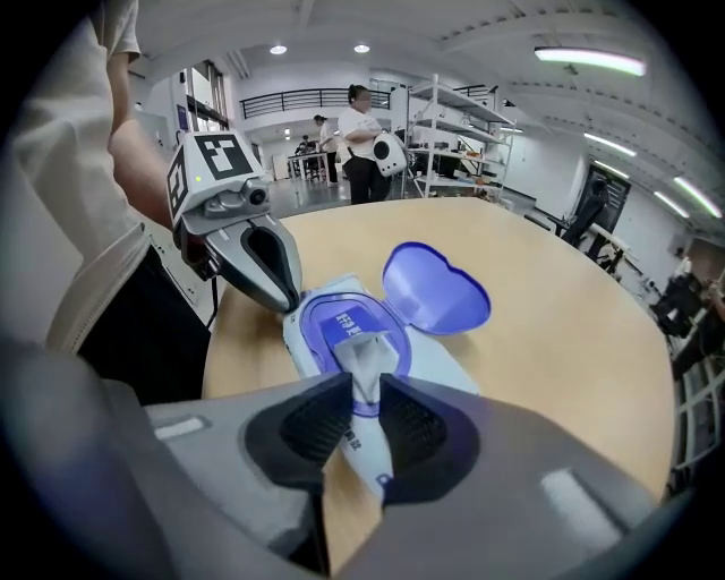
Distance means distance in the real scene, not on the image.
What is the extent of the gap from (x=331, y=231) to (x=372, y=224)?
0.11 m

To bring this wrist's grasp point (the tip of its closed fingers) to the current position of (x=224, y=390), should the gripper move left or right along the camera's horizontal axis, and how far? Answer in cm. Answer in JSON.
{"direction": "left", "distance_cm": 15.3}

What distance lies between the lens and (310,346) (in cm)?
14.8

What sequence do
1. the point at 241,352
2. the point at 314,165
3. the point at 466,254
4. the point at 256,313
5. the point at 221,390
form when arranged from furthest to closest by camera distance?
1. the point at 314,165
2. the point at 466,254
3. the point at 256,313
4. the point at 241,352
5. the point at 221,390

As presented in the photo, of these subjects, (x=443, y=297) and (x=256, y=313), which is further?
(x=256, y=313)

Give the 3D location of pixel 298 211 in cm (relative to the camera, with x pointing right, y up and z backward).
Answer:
(-96.0, 114.2, -233.3)

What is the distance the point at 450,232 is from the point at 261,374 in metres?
0.49

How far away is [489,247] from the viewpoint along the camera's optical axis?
35.8 cm

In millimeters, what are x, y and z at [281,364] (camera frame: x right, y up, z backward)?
(-93, -88, -176)

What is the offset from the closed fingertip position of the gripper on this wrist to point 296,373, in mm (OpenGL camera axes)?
(-66, -41, -61)

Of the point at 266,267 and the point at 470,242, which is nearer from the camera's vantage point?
the point at 266,267

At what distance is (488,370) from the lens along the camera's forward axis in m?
0.16

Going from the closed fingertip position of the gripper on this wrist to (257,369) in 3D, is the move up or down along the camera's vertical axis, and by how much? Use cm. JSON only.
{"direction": "down", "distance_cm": 4.3}

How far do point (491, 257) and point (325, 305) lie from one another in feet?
1.20

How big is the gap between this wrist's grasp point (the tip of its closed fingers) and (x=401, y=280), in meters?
0.10

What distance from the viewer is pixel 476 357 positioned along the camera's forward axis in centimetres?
17.1

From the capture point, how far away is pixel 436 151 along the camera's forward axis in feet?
5.94

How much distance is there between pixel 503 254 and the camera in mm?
334

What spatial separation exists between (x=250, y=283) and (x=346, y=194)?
3.25m

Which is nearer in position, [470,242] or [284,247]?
[284,247]

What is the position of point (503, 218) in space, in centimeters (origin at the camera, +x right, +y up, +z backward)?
(54.5, 27.0, -52.2)

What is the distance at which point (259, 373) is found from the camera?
16.6cm

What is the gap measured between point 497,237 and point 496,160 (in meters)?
3.40

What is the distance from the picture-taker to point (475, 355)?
0.568 feet

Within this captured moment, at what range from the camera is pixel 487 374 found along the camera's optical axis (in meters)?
0.15

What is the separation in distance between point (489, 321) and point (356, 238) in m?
0.32

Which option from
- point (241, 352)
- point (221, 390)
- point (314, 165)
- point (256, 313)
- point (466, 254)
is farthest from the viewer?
point (314, 165)
